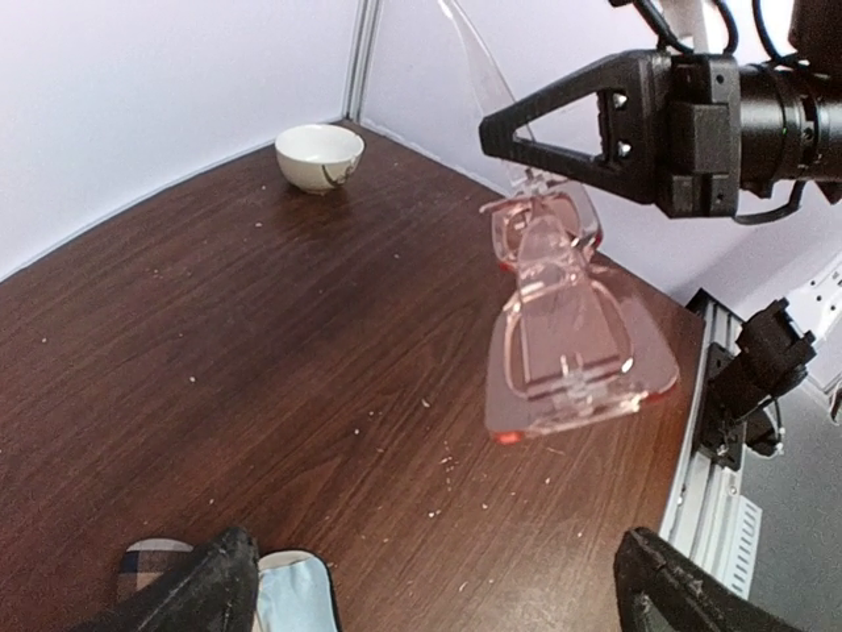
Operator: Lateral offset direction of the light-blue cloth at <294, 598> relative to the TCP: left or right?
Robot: left
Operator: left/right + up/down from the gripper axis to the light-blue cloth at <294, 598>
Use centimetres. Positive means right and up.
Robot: [-9.3, -17.5]
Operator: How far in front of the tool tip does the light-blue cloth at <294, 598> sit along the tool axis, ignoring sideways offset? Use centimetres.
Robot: 8.7
